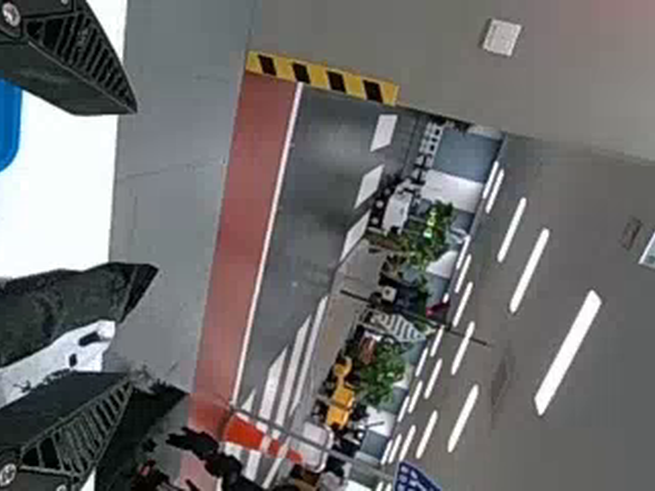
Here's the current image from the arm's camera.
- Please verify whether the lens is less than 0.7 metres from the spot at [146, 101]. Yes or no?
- No
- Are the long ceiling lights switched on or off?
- The long ceiling lights are switched on.
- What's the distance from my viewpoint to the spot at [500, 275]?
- It's 8.14 metres away.
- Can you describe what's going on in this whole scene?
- This is a tilted view of a large indoor space with a floor marked like a road, including white lines and a reddish strip. Leafy green plants, an orange cone and a lot of other clutter can be seen further back under strip lights. Dark gripper parts show along the left side, over a white surface.
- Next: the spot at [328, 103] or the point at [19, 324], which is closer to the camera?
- The point at [19, 324] is in front.
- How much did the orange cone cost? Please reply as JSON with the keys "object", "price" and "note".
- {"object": "orange cone", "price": null, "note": "The price can't be told from the photo."}
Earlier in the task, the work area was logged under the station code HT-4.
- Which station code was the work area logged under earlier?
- The work area was logged under station code HT-4.
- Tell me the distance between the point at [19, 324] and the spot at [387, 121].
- It comes to 7.66 metres.
